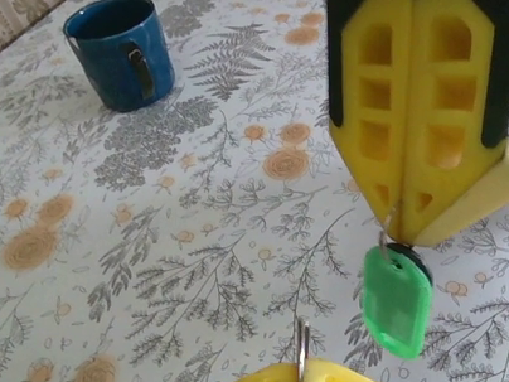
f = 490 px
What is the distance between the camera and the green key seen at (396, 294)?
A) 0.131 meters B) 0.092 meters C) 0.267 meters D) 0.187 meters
A) 0.131 meters
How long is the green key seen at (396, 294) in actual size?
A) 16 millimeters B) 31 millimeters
B) 31 millimeters
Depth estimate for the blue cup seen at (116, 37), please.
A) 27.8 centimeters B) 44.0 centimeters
B) 44.0 centimeters
